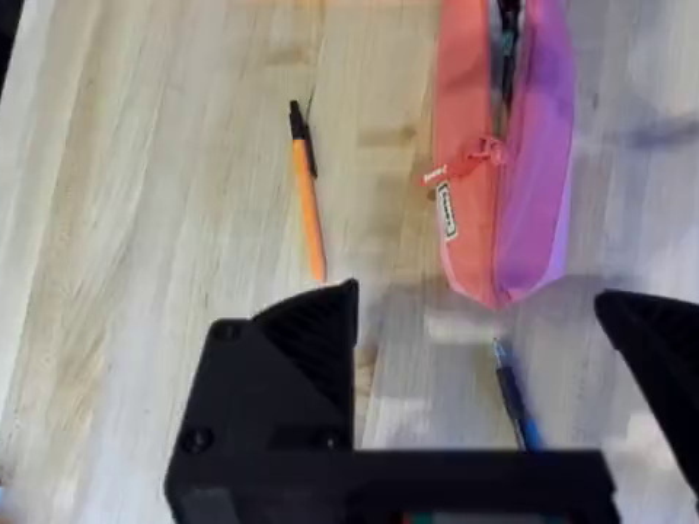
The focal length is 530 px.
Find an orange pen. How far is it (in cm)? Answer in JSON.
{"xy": [302, 152], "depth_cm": 41.1}
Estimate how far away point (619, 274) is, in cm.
35.1
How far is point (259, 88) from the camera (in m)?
0.44
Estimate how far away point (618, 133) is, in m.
0.36
